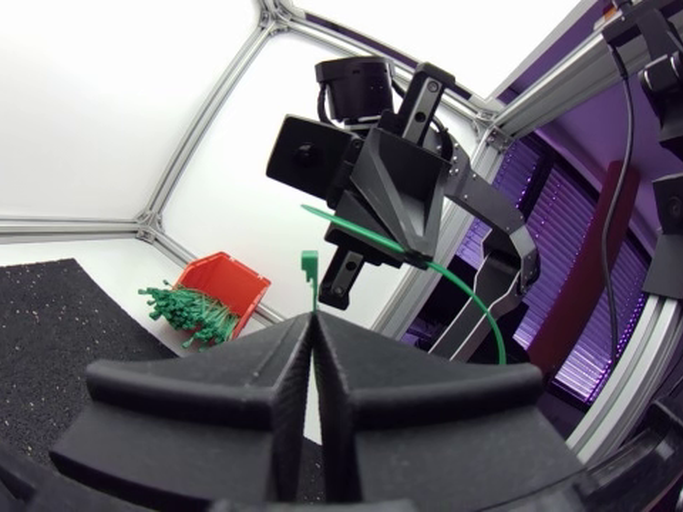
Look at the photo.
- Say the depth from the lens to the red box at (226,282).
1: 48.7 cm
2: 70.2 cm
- 2: 70.2 cm
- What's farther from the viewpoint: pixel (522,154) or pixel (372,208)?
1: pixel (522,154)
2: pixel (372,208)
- 1: pixel (522,154)
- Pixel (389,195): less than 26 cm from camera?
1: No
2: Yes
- 2: Yes
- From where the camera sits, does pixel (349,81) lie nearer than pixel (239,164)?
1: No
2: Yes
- 2: Yes
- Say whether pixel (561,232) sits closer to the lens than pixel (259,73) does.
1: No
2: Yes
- 1: No
